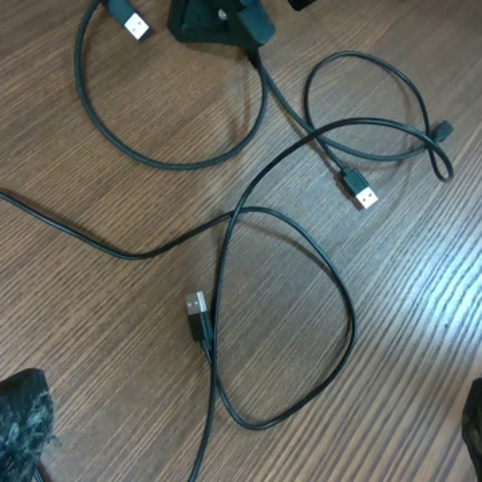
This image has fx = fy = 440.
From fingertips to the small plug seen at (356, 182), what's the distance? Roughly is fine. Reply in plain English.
The small plug seen at (356, 182) lies roughly 10 in from the fingertips.
